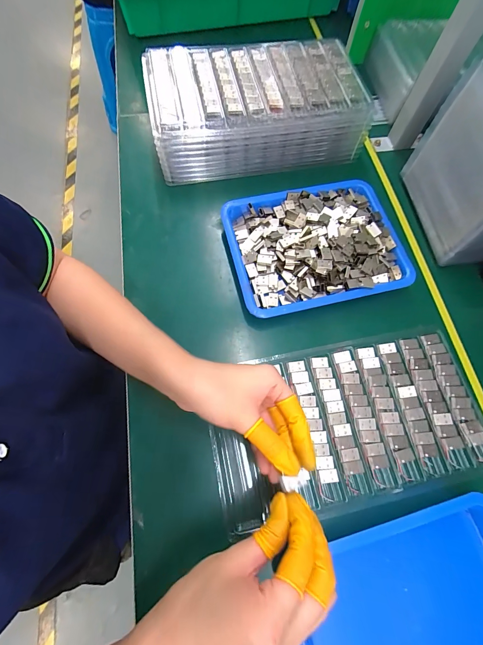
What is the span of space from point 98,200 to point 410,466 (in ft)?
6.843

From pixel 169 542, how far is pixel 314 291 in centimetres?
30.1

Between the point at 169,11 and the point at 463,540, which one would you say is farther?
the point at 169,11

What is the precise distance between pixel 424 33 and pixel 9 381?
29.76 inches

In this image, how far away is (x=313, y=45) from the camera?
1.409 ft

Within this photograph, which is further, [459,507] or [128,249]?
[128,249]

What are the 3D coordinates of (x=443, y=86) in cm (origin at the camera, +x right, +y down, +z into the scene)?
(27.3, -31.8, 39.8)

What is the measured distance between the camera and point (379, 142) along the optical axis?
1.559 feet

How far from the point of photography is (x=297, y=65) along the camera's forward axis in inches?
16.43

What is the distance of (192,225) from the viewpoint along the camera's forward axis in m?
0.414

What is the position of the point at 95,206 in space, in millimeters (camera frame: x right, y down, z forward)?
(-916, -726, 1854)

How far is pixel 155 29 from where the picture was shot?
1.840 ft

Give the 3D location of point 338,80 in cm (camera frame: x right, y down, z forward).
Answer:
(13.4, -33.3, 40.6)

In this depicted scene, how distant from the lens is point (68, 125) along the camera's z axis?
1506 millimetres

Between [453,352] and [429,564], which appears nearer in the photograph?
[429,564]

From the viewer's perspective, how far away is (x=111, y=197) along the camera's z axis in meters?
1.842

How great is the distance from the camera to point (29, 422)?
20.0cm

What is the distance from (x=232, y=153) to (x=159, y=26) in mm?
377

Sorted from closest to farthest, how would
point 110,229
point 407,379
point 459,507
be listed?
point 459,507 < point 407,379 < point 110,229

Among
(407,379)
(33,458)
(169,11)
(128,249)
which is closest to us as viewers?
(33,458)

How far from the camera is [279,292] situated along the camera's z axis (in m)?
0.370

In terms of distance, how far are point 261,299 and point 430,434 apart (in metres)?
0.236

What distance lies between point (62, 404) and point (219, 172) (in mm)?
366
